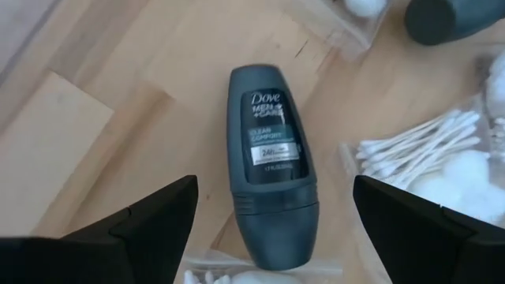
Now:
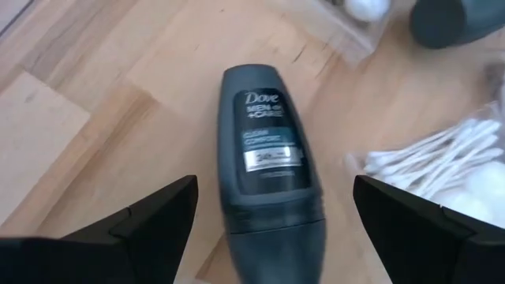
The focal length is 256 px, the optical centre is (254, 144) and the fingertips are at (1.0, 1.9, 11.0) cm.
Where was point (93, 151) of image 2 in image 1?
[118, 144]
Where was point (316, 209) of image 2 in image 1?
[311, 195]
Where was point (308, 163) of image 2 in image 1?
[306, 155]
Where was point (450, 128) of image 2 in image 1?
[436, 119]
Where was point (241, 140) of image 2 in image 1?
[248, 136]
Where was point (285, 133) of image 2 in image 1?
[285, 130]
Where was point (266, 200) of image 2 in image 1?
[269, 189]
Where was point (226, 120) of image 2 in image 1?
[234, 118]
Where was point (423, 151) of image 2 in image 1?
[409, 139]
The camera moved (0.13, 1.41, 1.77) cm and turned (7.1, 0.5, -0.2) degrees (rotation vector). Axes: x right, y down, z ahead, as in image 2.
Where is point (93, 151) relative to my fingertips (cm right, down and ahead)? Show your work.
In image 1: (118, 144)
Lens distortion: small
Without the rotation = (118, 144) rotated by (-7.1, -0.5, 0.2) degrees = (114, 175)
Parallax in y = 175 − 151 = 24 px
Pixels from centre = 175 − 144 = 31 px
Depth = (focal length × move down − pixels from centre × move ahead) / parallax = (256 × 1.41 − 31 × 1.77) / 24 = (360.96 − 54.87) / 24 = 306.09 / 24 = 12.8 cm
Right of the camera = (x − centre x) × depth / focal length = (93 − 254) × 12.8 / 256 = -8.1 cm
Down from the camera = (y − centre y) × depth / focal length = (151 − 144) × 12.8 / 256 = 0.4 cm
From the fingertips = (right, down, depth) − fingertips = (-8.1, 0.4, 12.8) − (1.0, 1.9, 11.0) = (-9.1, -1.5, 1.8) cm
Between the fingers? no
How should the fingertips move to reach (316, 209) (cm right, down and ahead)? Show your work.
In image 1: (311, 195)
Lens distortion: small
Without the rotation = (311, 195) rotated by (-7.1, -0.5, 0.2) degrees = (310, 229)
Parallax in y = 229 − 209 = 20 px
Pixels from centre = 229 − 144 = 85 px
Depth = (focal length × move down − pixels from centre × move ahead) / parallax = (256 × 1.41 − 85 × 1.77) / 20 = (360.96 − 150.45) / 20 = 210.51 / 20 = 10.5 cm
Right of the camera = (x − centre x) × depth / focal length = (316 − 254) × 10.5 / 256 = 2.5 cm
Down from the camera = (y − centre y) × depth / focal length = (209 − 144) × 10.5 / 256 = 2.7 cm
From the fingertips = (right, down, depth) − fingertips = (2.5, 2.7, 10.5) − (1.0, 1.9, 11.0) = (1.5, 0.8, -0.5) cm
Between the fingers? yes
